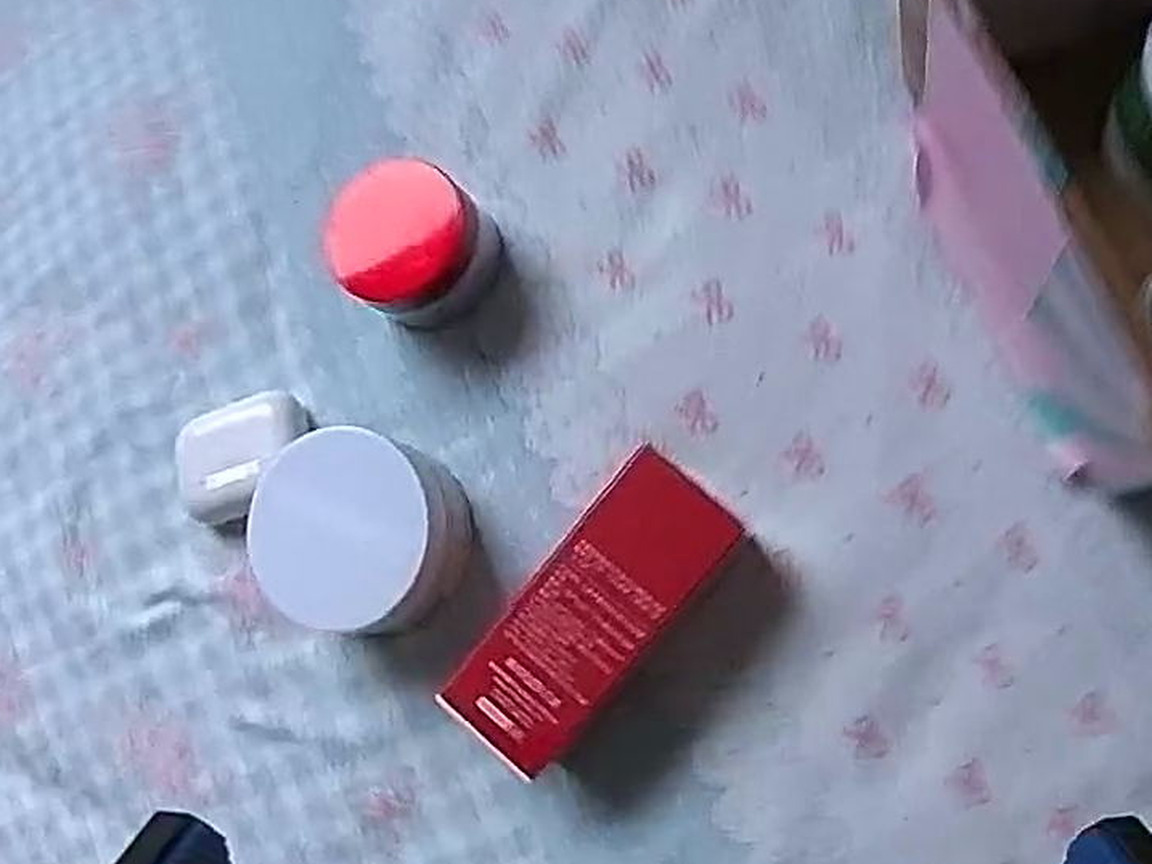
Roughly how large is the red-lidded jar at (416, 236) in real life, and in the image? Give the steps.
Actual size ~ 5.2 cm
Opposite edges: (358, 302), (460, 188)
Size in pixels = sqrt((460 - 358)**2 + (302 - 188)**2) = 153 px
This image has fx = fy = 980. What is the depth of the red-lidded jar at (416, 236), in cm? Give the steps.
Depth = focal length * actual size / size in pixels = 980 * 5.2 / 153 = 33.3 cm
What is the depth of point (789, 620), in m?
0.319
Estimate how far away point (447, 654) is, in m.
0.343
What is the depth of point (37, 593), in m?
0.380
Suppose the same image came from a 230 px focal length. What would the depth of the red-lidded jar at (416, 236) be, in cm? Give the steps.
Depth = focal length * actual size / size in pixels = 230 * 5.2 / 153 = 7.8 cm
